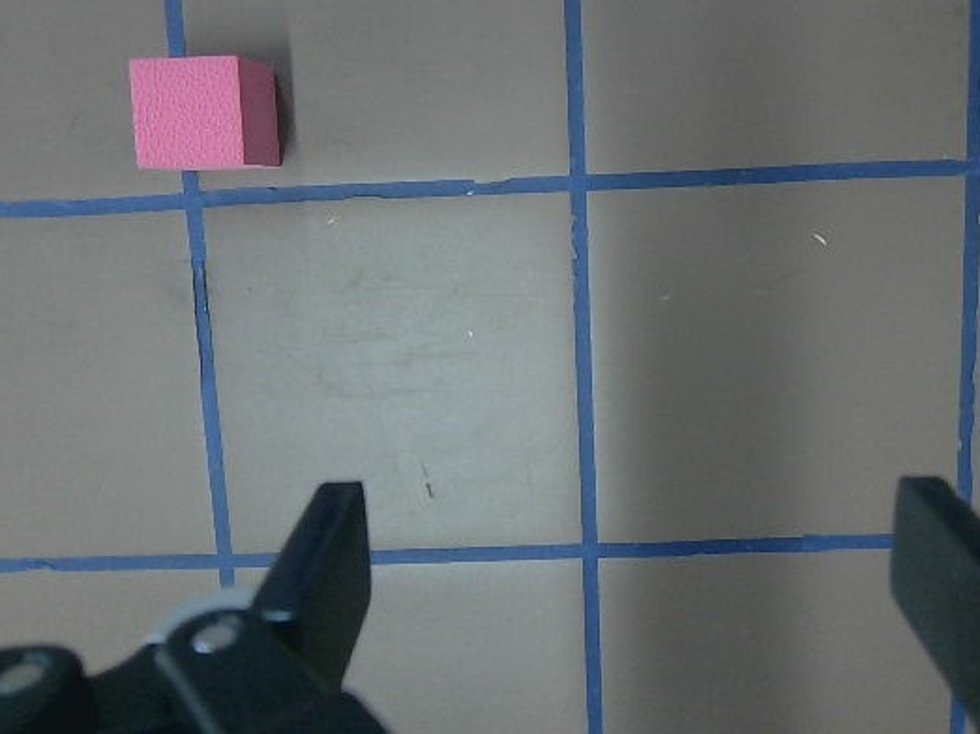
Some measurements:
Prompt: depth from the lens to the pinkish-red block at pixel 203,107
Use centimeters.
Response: 47.4

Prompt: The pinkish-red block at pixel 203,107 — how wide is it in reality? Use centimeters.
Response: 7.7

